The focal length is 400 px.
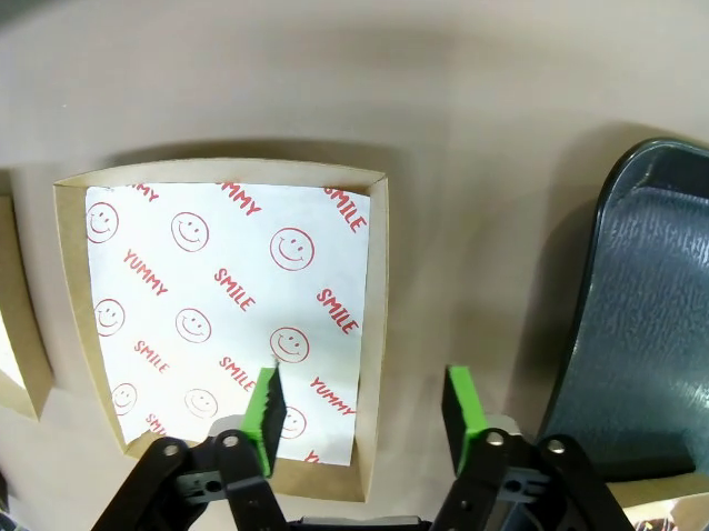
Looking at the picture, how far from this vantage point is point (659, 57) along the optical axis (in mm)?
112

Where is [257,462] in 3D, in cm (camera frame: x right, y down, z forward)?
(-2.3, 4.5, 8.4)

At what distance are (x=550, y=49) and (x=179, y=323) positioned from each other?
0.629 ft

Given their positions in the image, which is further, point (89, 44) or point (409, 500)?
point (409, 500)

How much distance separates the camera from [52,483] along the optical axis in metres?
0.256

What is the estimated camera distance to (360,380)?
0.549 ft

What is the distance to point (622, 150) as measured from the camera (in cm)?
12.8

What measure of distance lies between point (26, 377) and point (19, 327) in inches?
1.17

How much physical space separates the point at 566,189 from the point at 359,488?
15.6 centimetres

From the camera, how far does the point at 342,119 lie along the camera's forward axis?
13.8 cm

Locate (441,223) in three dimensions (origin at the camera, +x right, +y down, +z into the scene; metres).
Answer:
(0.032, -0.015, 0.146)

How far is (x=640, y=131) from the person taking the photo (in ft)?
0.407

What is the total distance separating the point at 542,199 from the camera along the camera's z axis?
0.139 meters

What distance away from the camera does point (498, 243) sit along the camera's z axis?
0.480 feet

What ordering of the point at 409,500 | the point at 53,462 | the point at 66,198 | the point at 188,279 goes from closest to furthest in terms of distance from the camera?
the point at 66,198 < the point at 188,279 < the point at 409,500 < the point at 53,462

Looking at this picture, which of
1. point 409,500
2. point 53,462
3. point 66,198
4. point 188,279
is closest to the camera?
point 66,198

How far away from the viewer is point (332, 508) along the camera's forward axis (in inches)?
8.08

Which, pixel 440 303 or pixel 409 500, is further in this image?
pixel 409 500

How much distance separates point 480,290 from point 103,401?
18.0cm

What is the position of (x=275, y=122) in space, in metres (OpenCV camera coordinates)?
(-0.029, -0.053, 0.140)

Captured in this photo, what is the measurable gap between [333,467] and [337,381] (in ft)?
0.161

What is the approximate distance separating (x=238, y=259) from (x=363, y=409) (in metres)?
0.083

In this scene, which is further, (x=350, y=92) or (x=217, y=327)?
(x=217, y=327)
